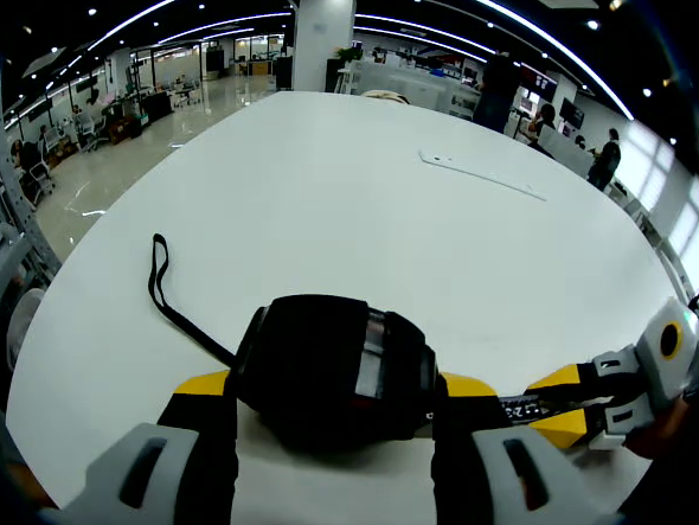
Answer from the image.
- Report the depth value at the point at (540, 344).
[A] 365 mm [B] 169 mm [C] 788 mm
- [B]
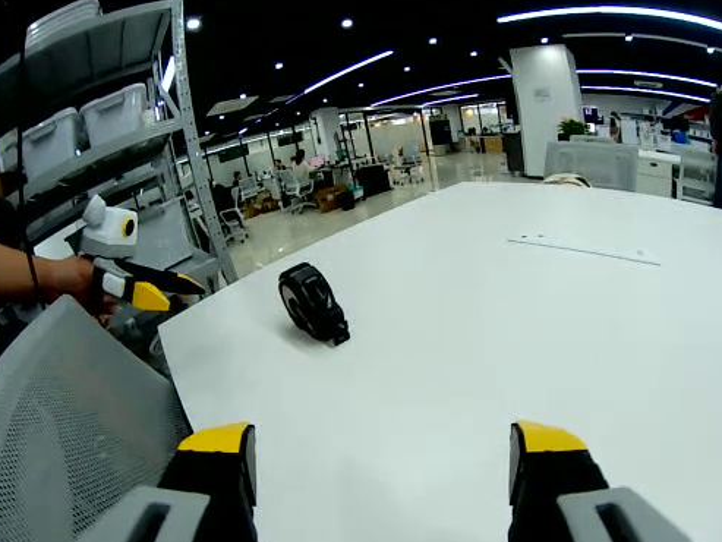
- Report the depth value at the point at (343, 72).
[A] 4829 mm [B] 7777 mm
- [A]
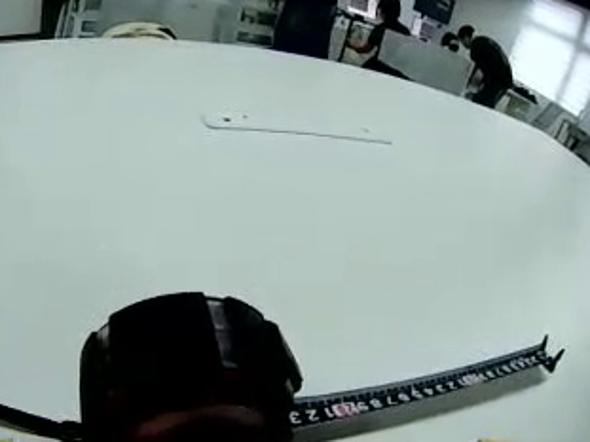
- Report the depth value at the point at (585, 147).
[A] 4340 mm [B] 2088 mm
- [A]
